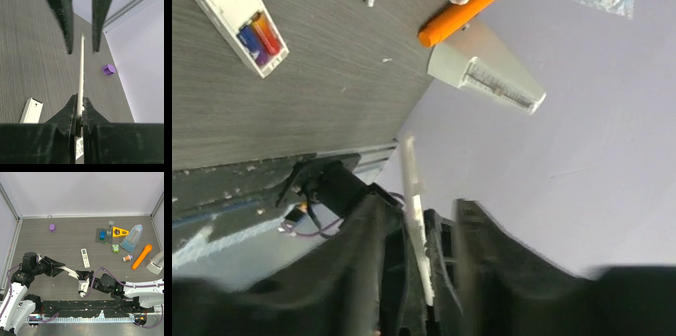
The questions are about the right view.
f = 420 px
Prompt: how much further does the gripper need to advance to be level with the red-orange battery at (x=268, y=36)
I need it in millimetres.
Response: 164

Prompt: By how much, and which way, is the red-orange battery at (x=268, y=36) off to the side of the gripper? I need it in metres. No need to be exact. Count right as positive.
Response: -0.11

